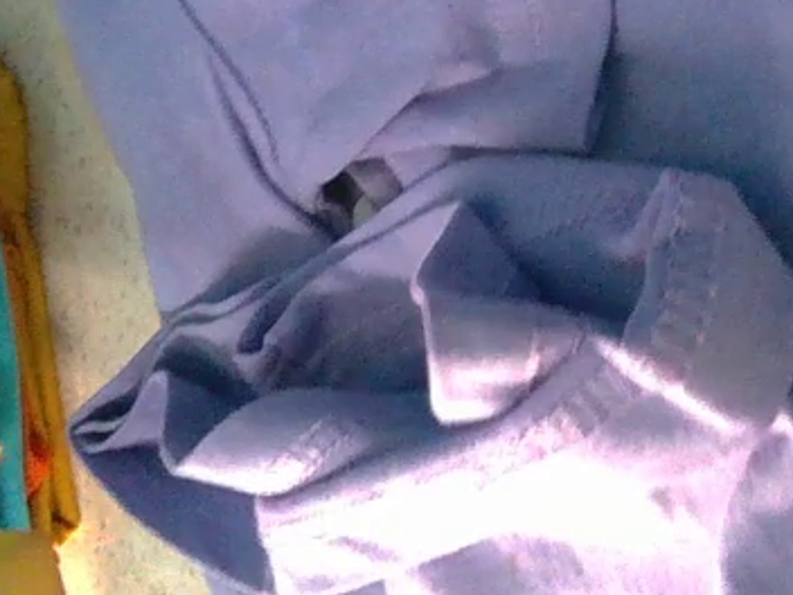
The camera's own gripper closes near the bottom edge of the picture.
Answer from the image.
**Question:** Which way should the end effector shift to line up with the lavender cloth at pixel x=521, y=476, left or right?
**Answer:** Right.

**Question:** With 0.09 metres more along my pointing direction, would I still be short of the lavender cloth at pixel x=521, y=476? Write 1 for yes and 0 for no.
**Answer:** 0

